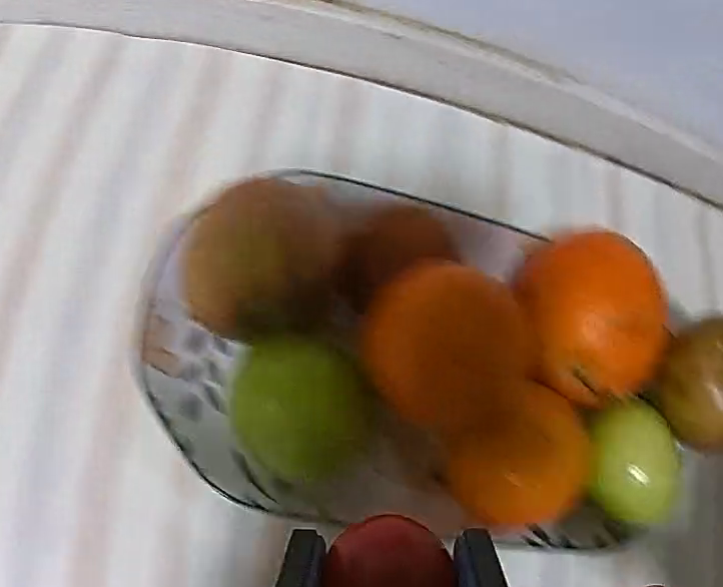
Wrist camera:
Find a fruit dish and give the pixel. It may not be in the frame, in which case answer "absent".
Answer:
(181, 388)
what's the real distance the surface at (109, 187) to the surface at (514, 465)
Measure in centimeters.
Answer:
23.1 cm
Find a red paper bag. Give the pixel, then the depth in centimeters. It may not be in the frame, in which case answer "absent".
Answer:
absent
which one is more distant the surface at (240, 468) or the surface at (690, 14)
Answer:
the surface at (690, 14)
